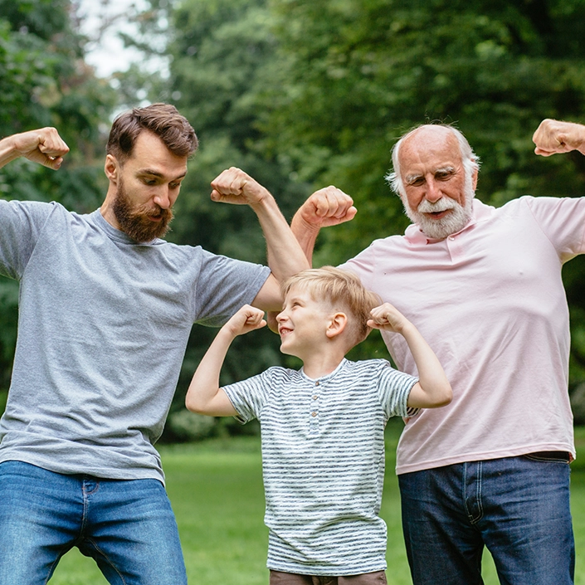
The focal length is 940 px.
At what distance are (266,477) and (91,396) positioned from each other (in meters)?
0.67

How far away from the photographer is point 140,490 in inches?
127

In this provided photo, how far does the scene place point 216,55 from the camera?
32.2 meters

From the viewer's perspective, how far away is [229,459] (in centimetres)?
2805

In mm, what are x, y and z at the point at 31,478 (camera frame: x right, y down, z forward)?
(-863, 614, 3105)

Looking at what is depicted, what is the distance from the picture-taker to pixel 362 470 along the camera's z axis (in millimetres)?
3205

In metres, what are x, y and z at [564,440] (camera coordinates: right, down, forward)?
(0.98, 0.53, 3.39)

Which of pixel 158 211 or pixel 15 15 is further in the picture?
pixel 15 15

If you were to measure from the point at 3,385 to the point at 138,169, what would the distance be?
892 inches

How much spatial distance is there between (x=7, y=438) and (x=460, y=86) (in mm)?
12100

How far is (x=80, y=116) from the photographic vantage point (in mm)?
17531

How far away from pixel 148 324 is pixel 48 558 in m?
0.86

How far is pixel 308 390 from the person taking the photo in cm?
335

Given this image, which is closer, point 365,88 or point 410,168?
point 410,168

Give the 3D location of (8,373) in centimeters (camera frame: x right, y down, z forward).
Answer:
(-726, 208, 2405)

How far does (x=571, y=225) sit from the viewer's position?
3.48 meters

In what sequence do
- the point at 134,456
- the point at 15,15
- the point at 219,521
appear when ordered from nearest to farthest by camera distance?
the point at 134,456, the point at 219,521, the point at 15,15

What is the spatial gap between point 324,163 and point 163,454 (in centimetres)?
1521

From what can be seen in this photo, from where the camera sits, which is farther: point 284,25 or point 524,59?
point 284,25

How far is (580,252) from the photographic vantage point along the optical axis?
3.62 m

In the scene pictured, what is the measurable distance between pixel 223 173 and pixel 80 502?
138 cm

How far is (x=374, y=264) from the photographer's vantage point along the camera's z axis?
3779 millimetres

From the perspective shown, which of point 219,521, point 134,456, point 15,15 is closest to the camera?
point 134,456
